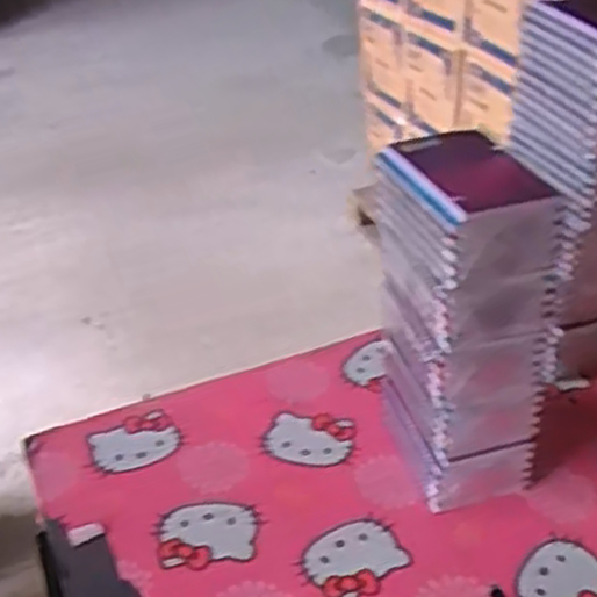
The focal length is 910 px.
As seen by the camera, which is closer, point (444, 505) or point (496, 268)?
point (496, 268)

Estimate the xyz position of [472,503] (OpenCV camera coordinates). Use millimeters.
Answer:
(150, 177, 772)

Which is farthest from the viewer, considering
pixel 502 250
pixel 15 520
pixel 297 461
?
pixel 15 520

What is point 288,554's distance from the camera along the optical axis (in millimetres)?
746

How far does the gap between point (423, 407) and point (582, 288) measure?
0.831 feet

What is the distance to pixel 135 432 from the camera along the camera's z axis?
0.893m

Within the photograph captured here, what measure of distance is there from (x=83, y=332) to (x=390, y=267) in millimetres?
2105

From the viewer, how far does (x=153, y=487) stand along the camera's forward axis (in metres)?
0.830

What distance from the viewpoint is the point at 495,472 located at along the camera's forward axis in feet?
2.513

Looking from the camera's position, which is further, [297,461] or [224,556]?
[297,461]

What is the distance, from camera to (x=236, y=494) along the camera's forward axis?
0.813m

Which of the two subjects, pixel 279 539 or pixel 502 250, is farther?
pixel 279 539

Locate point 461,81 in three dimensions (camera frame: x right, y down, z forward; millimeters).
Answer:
(460, -608, 2575)

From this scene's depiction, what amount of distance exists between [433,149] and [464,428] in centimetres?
22.4

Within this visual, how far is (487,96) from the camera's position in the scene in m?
2.557

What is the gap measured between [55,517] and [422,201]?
0.419m

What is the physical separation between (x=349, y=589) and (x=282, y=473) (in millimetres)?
150

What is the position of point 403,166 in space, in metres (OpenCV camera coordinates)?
(0.080, -0.099, 0.691)

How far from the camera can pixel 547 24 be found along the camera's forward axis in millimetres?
783

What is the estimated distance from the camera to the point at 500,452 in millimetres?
759

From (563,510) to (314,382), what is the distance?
290 millimetres

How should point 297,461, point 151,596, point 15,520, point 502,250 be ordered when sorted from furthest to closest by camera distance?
point 15,520
point 297,461
point 151,596
point 502,250

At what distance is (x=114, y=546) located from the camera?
0.766 m
